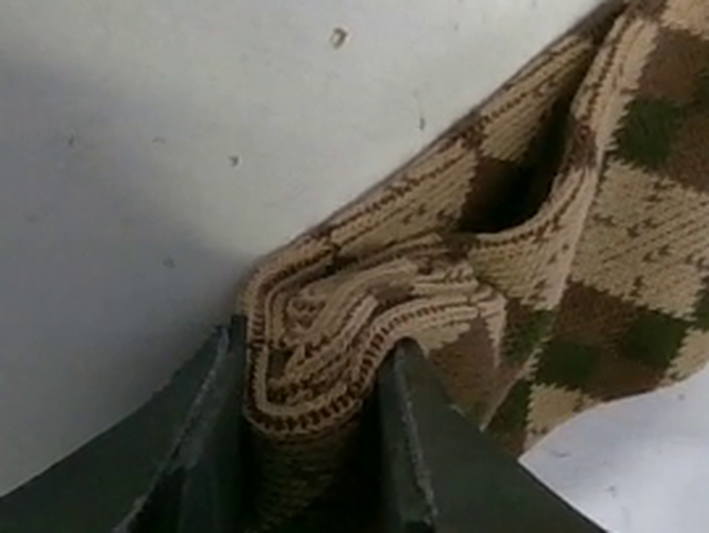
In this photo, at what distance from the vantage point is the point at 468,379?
0.518ft

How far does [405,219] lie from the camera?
0.167 m

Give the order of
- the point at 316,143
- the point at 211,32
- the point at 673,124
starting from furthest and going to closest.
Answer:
the point at 673,124, the point at 316,143, the point at 211,32

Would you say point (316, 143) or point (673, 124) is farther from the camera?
point (673, 124)

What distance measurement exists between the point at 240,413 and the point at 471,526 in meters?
0.058

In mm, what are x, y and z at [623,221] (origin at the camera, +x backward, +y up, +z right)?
(-182, 8, 48)

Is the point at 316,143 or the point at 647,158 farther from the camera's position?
the point at 647,158

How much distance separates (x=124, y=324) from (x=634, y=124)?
0.094 metres

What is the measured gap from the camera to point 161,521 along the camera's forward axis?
0.085 m

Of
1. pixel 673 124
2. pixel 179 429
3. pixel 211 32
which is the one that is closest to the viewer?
pixel 179 429

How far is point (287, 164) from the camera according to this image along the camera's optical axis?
0.152m

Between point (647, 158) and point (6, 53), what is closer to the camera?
point (6, 53)

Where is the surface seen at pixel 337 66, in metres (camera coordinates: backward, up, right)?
(-0.149, 0.029, -0.002)

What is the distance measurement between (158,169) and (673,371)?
0.107m

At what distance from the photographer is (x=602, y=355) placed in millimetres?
192

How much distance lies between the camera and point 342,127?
155 millimetres

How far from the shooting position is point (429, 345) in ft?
0.495

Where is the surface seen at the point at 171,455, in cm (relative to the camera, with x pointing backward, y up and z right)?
(-9.6, -1.8, -1.7)

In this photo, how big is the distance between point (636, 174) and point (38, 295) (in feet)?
0.341

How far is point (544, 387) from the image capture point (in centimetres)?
19.5

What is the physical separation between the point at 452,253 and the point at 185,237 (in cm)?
4.3

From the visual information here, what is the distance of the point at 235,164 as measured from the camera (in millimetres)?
146

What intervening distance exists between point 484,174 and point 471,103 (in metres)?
0.012
